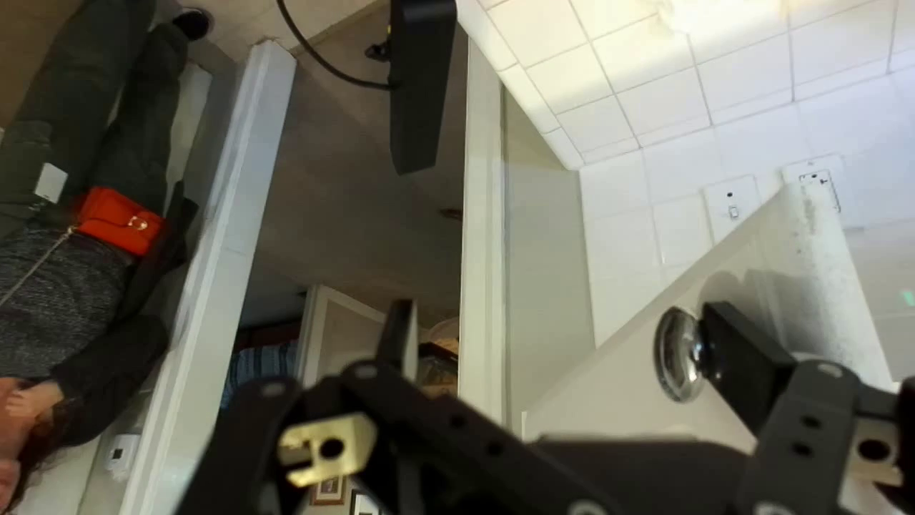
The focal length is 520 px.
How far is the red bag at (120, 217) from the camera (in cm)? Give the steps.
True size ≈ 12.1 cm
Opposite edges: (110, 243), (128, 199)
Apparent size = √((128 - 110)² + (243 - 199)²) = 48 px
Distance from the camera = focal length × true size / apparent size = 520 × 12.1 / 48 = 131.1 cm
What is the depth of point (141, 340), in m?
1.352
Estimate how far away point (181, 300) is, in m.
1.508
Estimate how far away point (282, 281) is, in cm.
401.1
